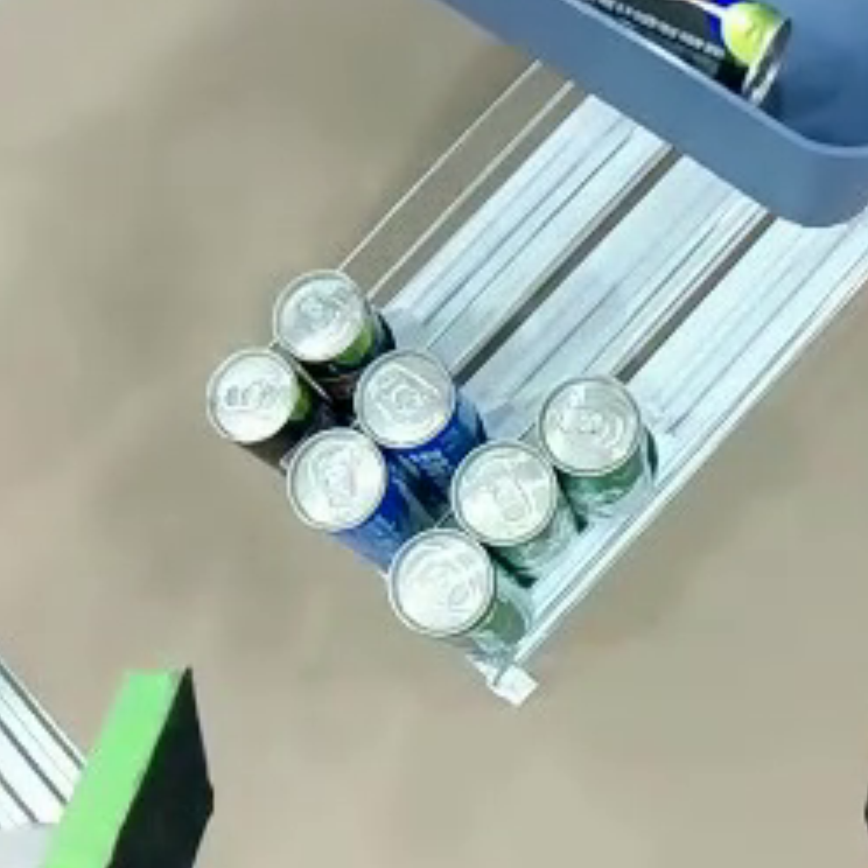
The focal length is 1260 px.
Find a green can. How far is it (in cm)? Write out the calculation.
Position in the image: (596, 432)
Endpoints: (553, 467), (641, 424)
Size in the image = √((641 - 553)² + (467 - 424)²) = 98 px
True size ≈ 4.7 cm
Depth = focal length · true size / size in the image = 1260 · 4.7 / 98 = 60.4 cm
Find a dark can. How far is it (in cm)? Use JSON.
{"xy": [719, 29], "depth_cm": 50.2}
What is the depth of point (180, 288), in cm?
82.6
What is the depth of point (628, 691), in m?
0.70
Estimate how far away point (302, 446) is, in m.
0.68
